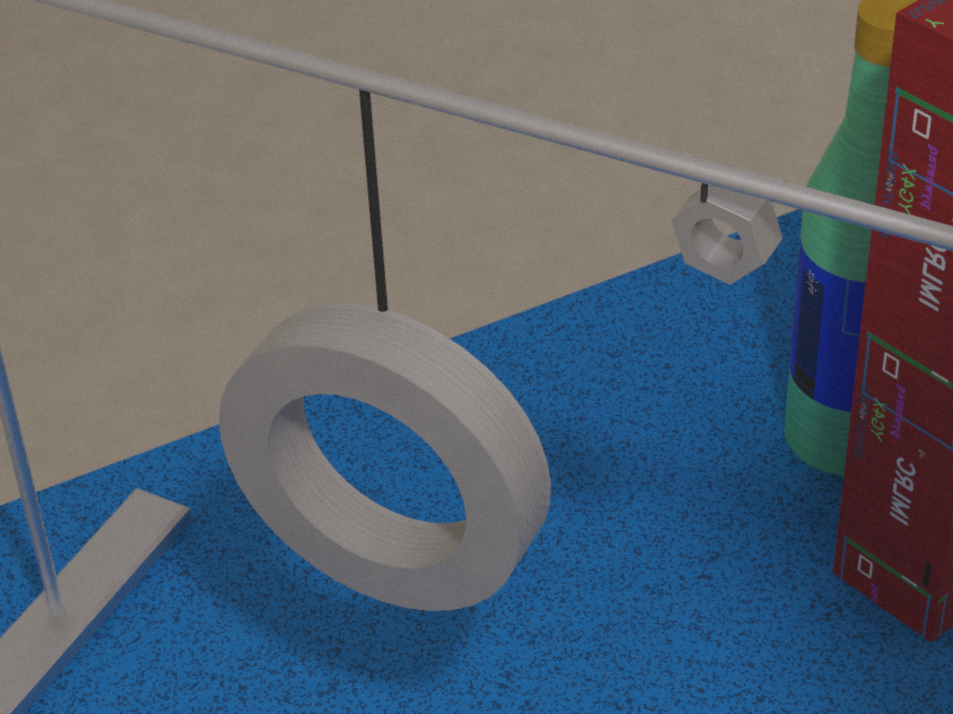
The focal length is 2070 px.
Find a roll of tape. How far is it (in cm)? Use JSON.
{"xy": [423, 400], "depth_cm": 65.5}
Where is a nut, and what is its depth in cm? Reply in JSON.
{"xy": [719, 247], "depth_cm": 59.9}
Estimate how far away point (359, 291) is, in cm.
244.9
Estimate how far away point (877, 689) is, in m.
0.86
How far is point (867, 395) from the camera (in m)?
0.83
